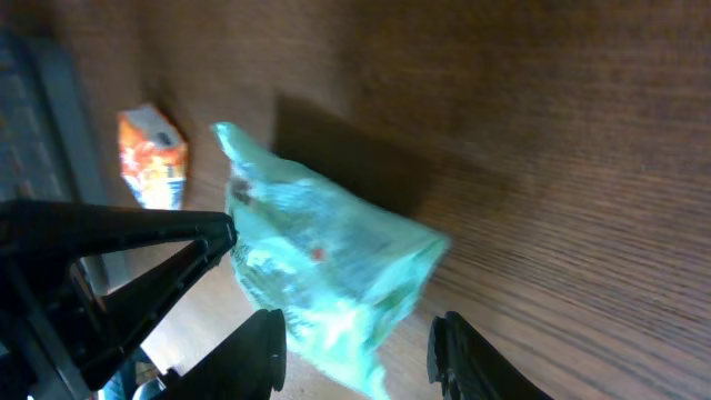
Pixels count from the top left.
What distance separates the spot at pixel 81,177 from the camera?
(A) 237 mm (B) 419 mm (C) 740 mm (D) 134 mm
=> (B) 419 mm
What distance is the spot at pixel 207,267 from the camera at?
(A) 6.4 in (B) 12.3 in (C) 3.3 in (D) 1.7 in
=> (A) 6.4 in
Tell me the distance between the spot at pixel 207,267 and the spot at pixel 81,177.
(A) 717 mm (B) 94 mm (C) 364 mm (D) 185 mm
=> (C) 364 mm
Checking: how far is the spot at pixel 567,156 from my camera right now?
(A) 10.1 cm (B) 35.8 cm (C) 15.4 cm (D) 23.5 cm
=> (A) 10.1 cm
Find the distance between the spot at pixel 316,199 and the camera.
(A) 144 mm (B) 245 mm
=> (A) 144 mm
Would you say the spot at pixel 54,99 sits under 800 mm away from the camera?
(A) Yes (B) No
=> (A) Yes
